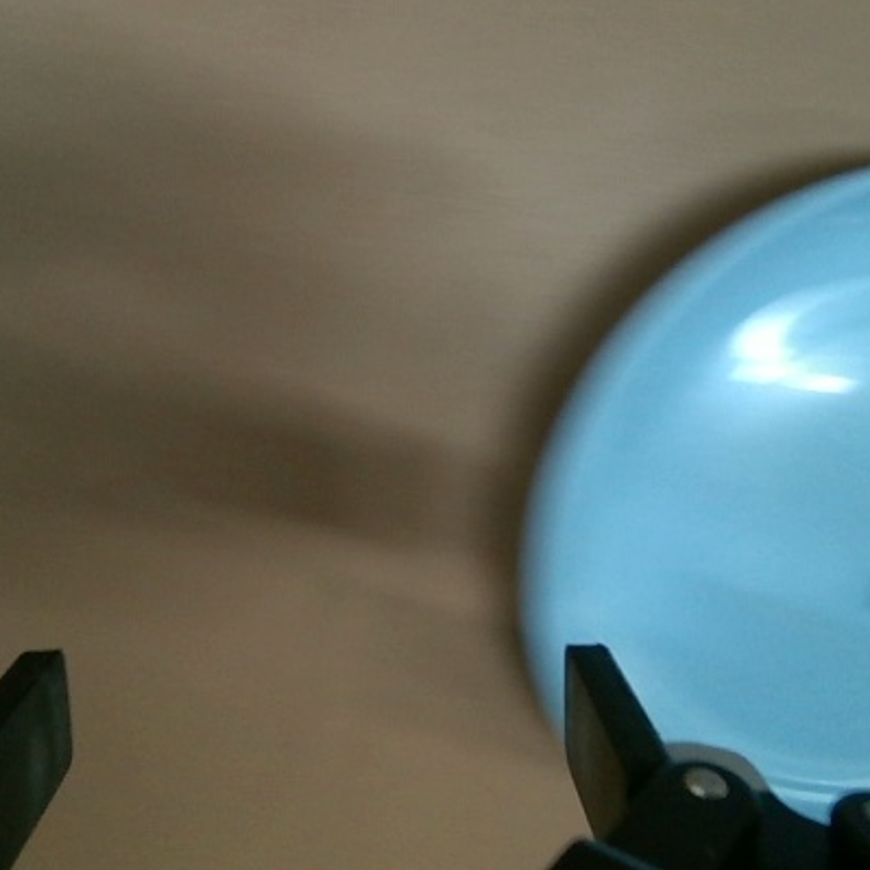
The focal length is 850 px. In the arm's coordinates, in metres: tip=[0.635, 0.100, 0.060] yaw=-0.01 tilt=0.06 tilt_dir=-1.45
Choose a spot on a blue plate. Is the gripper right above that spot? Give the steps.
Blue plate: at (796, 509)
Where the gripper would land: (328, 532)
Error right in the image ≈ 0.124 m
Error up in the image ≈ 0.005 m
Image right, in the arm's axes = (cos(yaw), sin(yaw)) = (cos(-0.01), sin(-0.01)) = (1.000, -0.010)
Image up, in the arm's axes = (-sin(yaw), cos(yaw)) = (0.010, 1.000)
Move = error right × image right + error up × image up = 0.124 × (1.000, -0.010) + 0.005 × (0.010, 1.000) = (0.124, 0.004) m
Target = tip + move = (0.635, 0.100) + (0.124, 0.004) = (0.759, 0.104) m
Distance to move = √(0.124² + 0.004²) = 0.124 m
Lined up (within 0.02 m)? 0.124 ≥ 0.02, so no
